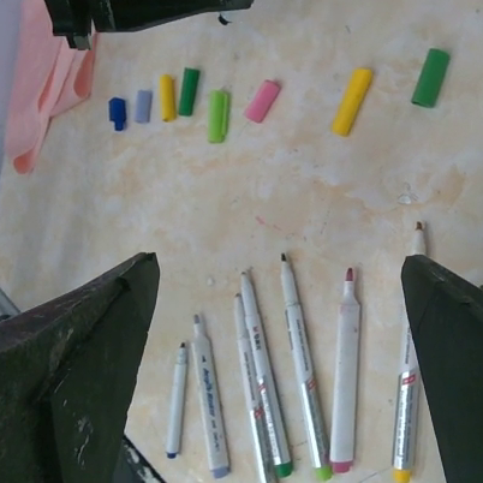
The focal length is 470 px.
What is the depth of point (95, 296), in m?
0.105
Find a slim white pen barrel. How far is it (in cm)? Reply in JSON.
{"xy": [180, 369], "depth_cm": 36.3}
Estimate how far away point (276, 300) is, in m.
0.315
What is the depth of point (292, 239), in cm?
31.3
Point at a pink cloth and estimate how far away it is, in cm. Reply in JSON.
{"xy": [52, 73], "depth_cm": 59.9}
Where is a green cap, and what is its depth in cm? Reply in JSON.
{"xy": [434, 69], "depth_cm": 25.3}
